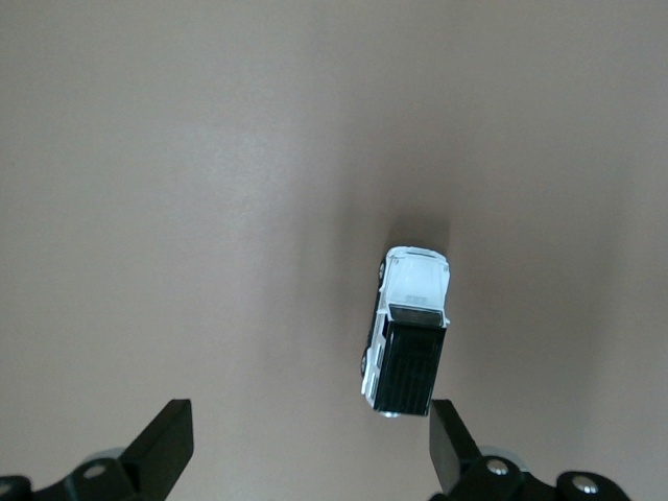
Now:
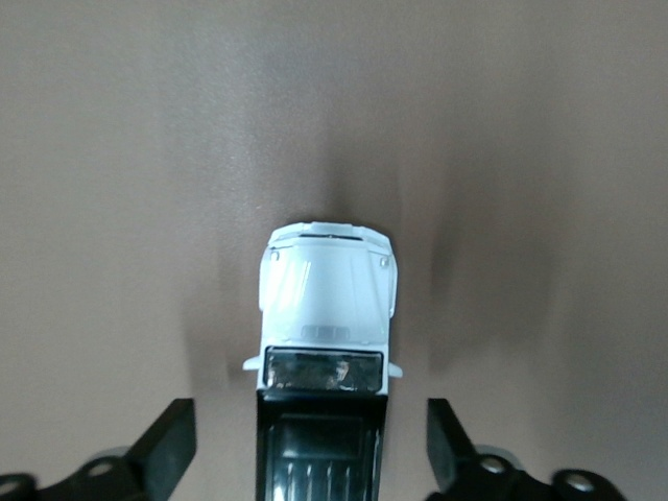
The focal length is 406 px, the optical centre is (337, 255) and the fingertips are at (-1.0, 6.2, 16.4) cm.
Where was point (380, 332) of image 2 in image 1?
[441, 301]
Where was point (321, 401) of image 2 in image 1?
[416, 327]
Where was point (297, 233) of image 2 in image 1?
[405, 251]
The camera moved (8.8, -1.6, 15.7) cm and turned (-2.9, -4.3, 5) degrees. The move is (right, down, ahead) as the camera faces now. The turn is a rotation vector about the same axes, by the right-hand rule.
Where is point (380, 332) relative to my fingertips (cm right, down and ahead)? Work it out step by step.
Match in image 1: (441, 301)
Lens distortion: small
With the camera's turn undone = (441, 301) rotated by (2.9, 4.3, -5) degrees = (476, 270)
Disparity in x = 476 - 380 = 96 px
Pixels from centre = 476 - 337 = 139 px
Depth = (focal length * move right - pixels from centre * move ahead) / disparity = (406 * 8.8 - 139 * 15.7) / 96 = (3572.8 - 2182.3) / 96 = 1390.5 / 96 = 14.5 cm
Right of the camera = (x - centre x) * depth / focal length = (380 - 337) * 14.5 / 406 = 1.5 cm
Down from the camera = (y - centre y) * depth / focal length = (332 - 255) * 14.5 / 406 = 2.8 cm
From the fingertips = (right, down, depth) - fingertips = (1.5, 2.8, 14.5) - (-1.0, 6.2, 16.4) = (2.5, -3.4, -1.9) cm
Between the fingers? no
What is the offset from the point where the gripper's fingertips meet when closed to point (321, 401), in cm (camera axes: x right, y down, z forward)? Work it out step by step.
Match in image 1: (416, 327)
Lens distortion: small
With the camera's turn undone = (416, 327) rotated by (2.9, 4.3, -5) degrees = (453, 299)
Disparity in x = 453 - 321 = 132 px
Pixels from centre = 453 - 337 = 116 px
Depth = (focal length * move right - pixels from centre * move ahead) / disparity = (406 * 8.8 - 116 * 15.7) / 132 = (3572.8 - 1821.2) / 132 = 1751.6 / 132 = 13.3 cm
Right of the camera = (x - centre x) * depth / focal length = (321 - 337) * 13.3 / 406 = -0.5 cm
Down from the camera = (y - centre y) * depth / focal length = (401 - 255) * 13.3 / 406 = 4.8 cm
From the fingertips = (right, down, depth) - fingertips = (-0.5, 4.8, 13.3) - (-1.0, 6.2, 16.4) = (0.5, -1.4, -3.1) cm
Between the fingers? maybe
